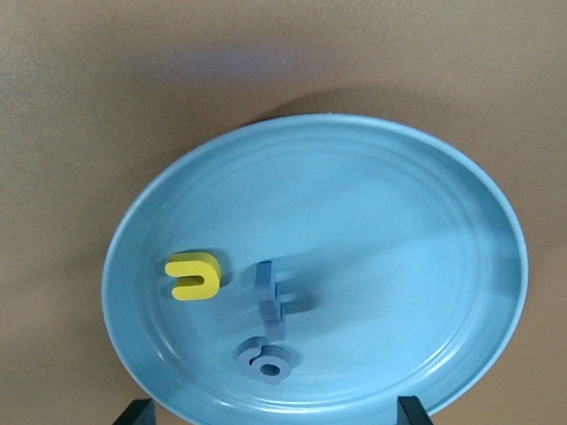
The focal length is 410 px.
Which side of the image would the round light blue matte plate seen at x=471, y=209 move toward on its way to the yellow u-shaped letter seen at x=194, y=277, the left or the right?
Answer:
left
which way does the blue cross-shaped letter seen at x=272, y=299 move in the image to get to the round light blue matte plate seen at x=471, y=209, up or down?
Answer:
up
Taking the round light blue matte plate seen at x=471, y=209 as the fixed target, in which direction, right or left, must the blue cross-shaped letter seen at x=272, y=299 travel within the frame?
Answer:
right
Picture-wise, does getting the yellow u-shaped letter seen at x=194, y=277 to the round light blue matte plate seen at x=471, y=209 require moving it down or up?
Answer:
up
Would the fingertips undershoot the level of the blue cross-shaped letter seen at x=272, y=299 were the gripper moved 5 cm forward along its axis? Reply YES or NO.
Answer:
NO
